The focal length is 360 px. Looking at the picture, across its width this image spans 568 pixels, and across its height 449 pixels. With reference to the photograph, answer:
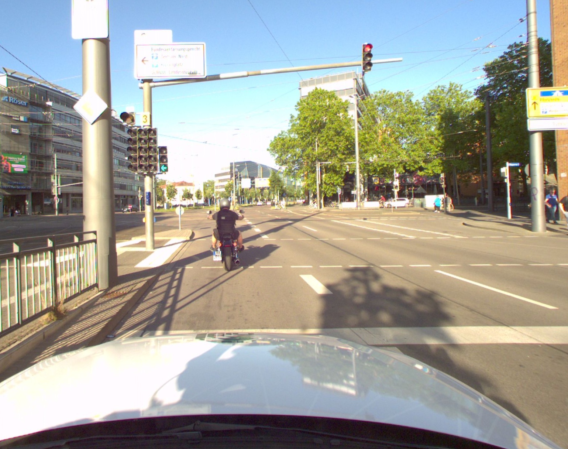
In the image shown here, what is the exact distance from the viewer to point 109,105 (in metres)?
5.36

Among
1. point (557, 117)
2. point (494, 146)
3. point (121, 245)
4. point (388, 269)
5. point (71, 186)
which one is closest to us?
point (388, 269)

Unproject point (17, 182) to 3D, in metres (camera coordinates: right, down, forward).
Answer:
(-46.73, -6.93, 55.07)

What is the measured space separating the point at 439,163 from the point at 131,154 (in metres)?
43.8

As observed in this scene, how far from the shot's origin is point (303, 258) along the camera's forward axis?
379 inches

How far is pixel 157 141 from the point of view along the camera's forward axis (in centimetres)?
1036

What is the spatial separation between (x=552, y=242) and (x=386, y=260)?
7563 millimetres

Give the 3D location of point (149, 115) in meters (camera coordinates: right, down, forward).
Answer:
(-4.27, -3.39, 10.52)

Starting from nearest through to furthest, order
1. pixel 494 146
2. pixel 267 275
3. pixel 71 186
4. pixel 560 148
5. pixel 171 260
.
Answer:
pixel 267 275 → pixel 171 260 → pixel 560 148 → pixel 494 146 → pixel 71 186

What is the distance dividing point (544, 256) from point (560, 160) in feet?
44.8

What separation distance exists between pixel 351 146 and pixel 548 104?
156 feet

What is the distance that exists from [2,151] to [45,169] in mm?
9793

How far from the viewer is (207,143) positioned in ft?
91.4

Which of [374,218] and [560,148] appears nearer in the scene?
[560,148]

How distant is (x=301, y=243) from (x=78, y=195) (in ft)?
247

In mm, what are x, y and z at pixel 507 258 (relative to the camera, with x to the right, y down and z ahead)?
(5484, 803, 10350)

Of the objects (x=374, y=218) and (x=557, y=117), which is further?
(x=374, y=218)

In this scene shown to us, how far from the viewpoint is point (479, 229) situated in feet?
62.8

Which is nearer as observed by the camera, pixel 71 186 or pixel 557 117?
pixel 557 117

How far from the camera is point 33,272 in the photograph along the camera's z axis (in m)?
3.44

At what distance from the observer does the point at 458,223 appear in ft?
74.8

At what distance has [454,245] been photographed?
1309cm

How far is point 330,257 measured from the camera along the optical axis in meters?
9.82
